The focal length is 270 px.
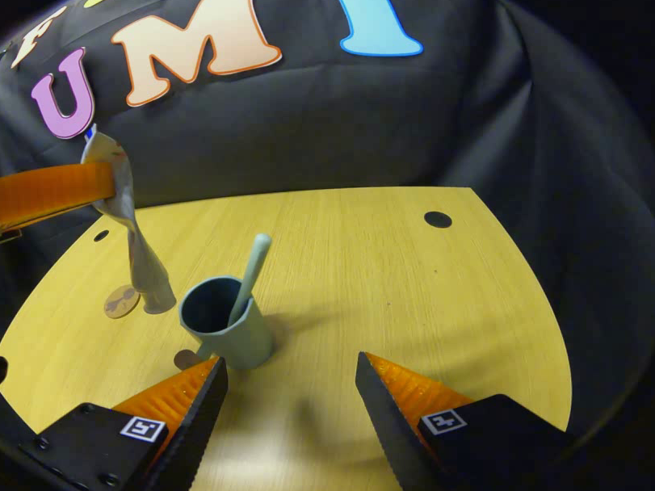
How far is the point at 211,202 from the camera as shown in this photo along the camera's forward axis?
0.609m

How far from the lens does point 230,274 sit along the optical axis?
398 millimetres

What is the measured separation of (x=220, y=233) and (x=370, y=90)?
17.86 inches

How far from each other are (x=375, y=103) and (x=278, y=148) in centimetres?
23.8

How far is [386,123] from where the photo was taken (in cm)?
47.9

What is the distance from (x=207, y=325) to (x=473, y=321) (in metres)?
0.334

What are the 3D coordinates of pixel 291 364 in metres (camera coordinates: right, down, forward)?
(-0.037, 0.155, 0.267)

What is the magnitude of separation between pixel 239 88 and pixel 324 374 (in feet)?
1.891

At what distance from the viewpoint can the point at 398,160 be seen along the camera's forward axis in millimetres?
541

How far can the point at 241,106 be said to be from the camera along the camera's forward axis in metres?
0.444

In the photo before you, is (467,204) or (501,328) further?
(467,204)

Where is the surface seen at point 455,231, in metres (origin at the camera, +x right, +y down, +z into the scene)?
(0.236, -0.031, 0.437)

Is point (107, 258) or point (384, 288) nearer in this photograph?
point (384, 288)

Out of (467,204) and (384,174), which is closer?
(467,204)

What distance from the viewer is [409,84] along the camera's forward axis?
412 mm

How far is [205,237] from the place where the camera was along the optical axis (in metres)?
0.487

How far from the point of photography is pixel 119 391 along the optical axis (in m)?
0.208

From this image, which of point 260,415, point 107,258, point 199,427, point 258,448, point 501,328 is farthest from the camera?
point 107,258

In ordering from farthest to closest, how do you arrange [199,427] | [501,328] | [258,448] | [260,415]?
[501,328] > [260,415] > [258,448] > [199,427]

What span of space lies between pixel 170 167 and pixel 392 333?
24.71 inches

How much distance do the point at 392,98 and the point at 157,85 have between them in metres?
0.501

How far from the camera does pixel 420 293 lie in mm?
338

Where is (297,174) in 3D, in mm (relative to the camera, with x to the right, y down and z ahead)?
(-64, -185, 569)
